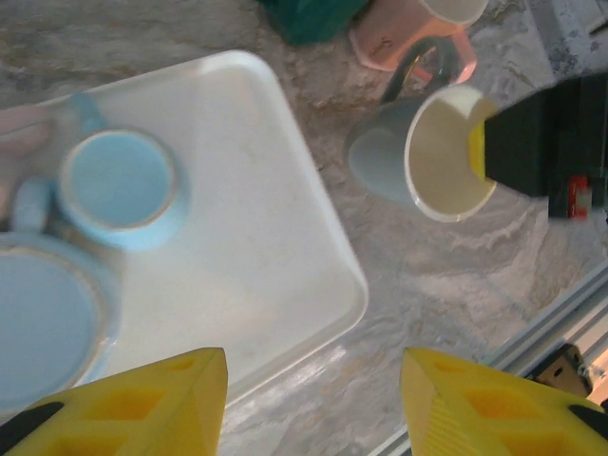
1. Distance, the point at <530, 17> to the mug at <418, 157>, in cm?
35.9
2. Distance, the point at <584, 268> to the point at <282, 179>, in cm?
42.2
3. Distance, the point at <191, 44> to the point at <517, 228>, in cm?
40.5
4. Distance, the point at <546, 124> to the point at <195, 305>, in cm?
27.4
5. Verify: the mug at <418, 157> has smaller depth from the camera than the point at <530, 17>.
Yes.
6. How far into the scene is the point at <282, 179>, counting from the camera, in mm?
340
